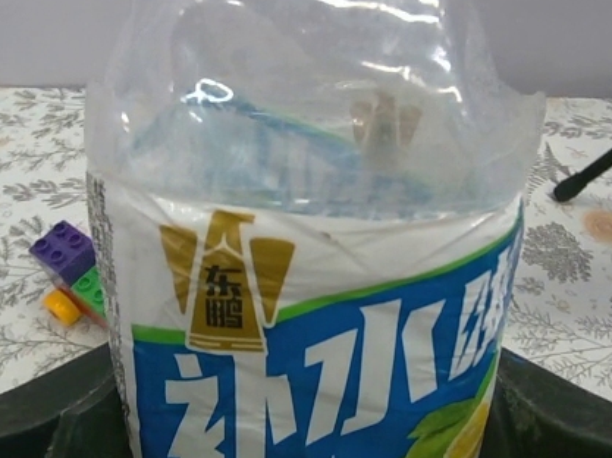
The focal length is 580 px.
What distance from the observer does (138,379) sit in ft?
0.256

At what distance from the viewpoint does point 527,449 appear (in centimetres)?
7.7

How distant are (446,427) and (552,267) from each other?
1.398ft

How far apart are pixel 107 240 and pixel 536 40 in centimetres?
59.5

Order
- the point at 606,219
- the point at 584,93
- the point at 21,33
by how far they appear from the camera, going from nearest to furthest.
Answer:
the point at 606,219, the point at 21,33, the point at 584,93

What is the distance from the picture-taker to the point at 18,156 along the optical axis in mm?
537

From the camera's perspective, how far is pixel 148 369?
0.076m

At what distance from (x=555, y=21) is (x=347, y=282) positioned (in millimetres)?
584

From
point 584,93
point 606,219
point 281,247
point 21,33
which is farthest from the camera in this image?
point 584,93

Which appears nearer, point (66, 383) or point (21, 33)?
point (66, 383)

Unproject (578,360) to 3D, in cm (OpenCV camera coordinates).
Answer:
(19.9, 9.6, 41.2)

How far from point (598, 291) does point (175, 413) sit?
0.451 metres

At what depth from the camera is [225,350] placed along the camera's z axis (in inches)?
2.89

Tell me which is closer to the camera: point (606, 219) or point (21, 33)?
point (606, 219)

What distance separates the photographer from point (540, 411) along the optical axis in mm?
77

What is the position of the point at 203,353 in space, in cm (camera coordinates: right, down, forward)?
(-1.3, 1.6, 7.4)

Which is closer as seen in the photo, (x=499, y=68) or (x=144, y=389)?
(x=144, y=389)

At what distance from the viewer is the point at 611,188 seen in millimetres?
524

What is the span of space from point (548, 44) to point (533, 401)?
1.910 ft

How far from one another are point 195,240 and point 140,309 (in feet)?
0.044

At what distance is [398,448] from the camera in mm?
78

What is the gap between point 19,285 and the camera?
0.446 m

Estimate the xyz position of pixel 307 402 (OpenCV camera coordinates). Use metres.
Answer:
(0.000, 0.023, 0.075)
